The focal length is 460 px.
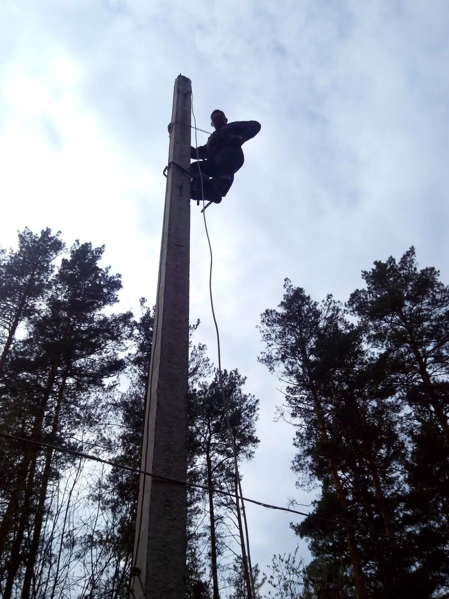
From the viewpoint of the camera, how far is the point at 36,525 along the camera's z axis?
3.94 m

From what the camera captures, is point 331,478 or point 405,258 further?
point 405,258

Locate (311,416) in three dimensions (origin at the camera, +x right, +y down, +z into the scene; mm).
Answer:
(2369, 3177, 12635)

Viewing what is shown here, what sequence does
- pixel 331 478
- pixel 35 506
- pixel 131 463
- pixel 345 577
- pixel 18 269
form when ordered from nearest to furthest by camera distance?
pixel 35 506 → pixel 131 463 → pixel 345 577 → pixel 331 478 → pixel 18 269

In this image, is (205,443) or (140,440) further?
(205,443)

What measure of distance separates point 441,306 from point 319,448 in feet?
17.3

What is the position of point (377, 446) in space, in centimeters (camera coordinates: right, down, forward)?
(356, 342, 1079)

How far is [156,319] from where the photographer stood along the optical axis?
2.74m

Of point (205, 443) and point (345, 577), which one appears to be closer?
point (345, 577)

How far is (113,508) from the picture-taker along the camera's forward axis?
3.64 m

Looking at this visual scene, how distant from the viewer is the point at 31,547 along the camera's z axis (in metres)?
3.48

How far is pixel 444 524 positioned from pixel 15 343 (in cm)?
1063

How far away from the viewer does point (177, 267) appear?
288cm

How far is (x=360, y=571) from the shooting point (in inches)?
380

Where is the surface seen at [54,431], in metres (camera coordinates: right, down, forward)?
(-2.89, 2.23, 7.85)

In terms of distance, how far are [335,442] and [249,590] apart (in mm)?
9064

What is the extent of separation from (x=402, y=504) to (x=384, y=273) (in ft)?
23.3

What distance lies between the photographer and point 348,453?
1061 centimetres

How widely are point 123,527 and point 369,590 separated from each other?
784 cm

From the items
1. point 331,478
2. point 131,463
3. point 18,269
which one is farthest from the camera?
point 18,269

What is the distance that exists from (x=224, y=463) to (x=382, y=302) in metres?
6.32

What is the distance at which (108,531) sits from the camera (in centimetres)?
342

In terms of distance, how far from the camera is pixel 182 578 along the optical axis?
6.21 feet
